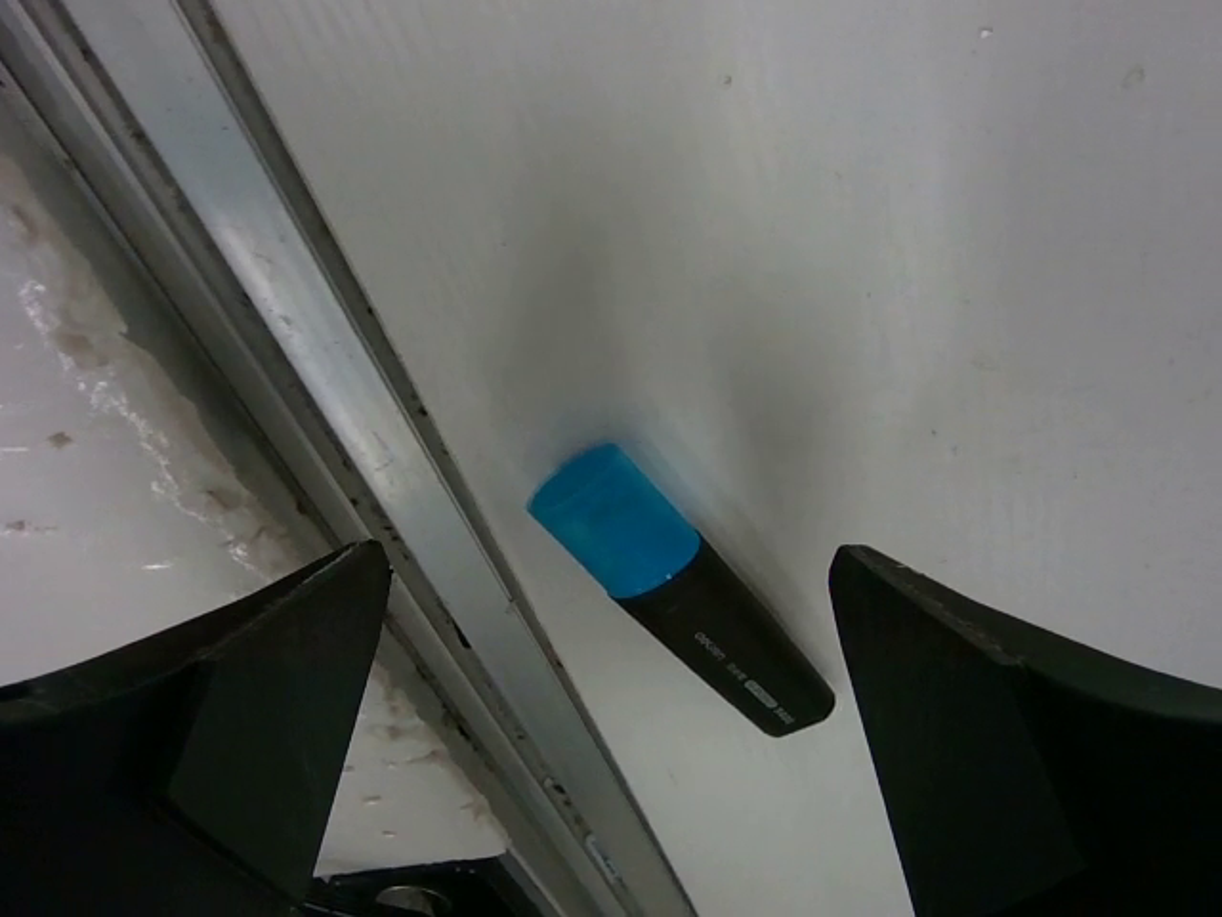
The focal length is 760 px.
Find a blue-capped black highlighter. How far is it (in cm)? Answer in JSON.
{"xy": [600, 507], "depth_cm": 16.4}
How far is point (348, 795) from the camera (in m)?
0.257
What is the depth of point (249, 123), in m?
0.136
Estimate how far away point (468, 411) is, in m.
0.168
